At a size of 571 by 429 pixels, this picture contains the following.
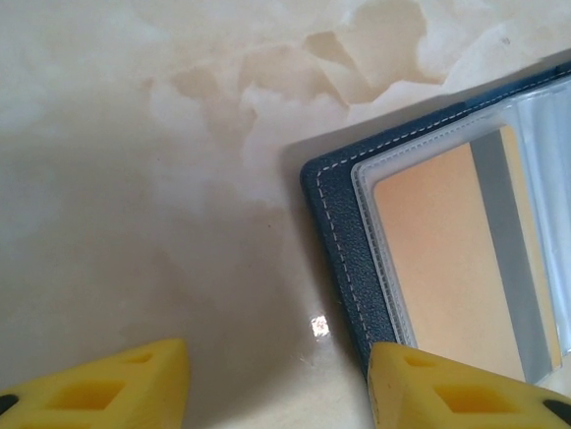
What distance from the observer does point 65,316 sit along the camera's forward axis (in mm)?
83

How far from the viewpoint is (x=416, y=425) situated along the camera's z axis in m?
0.07

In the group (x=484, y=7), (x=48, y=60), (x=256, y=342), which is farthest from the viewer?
(x=484, y=7)

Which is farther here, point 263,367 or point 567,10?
point 567,10

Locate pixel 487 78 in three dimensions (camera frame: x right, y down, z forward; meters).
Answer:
(0.065, -0.044, 0.126)

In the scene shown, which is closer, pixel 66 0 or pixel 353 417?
pixel 66 0

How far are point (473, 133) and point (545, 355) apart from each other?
0.08 metres

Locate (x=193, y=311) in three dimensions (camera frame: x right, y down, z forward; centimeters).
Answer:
(-2.3, 2.4, 9.4)

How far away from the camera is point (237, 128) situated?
0.10m

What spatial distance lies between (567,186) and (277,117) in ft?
0.34

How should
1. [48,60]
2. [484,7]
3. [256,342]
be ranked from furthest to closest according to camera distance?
[484,7], [256,342], [48,60]

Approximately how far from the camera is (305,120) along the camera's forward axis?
10.2 centimetres

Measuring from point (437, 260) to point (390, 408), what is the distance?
4.8 centimetres

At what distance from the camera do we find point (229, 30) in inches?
3.64

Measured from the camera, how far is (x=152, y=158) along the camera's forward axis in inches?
3.46

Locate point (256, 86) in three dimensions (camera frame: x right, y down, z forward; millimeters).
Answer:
(-7, -32, 96)

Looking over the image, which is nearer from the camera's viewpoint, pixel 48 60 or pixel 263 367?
pixel 48 60

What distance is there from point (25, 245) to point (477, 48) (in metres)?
0.14

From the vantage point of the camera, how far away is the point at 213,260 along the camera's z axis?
9.5cm

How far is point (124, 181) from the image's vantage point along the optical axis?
86mm

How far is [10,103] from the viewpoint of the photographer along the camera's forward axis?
0.08m

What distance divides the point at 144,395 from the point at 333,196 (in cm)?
6.0

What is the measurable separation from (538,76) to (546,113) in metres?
0.02
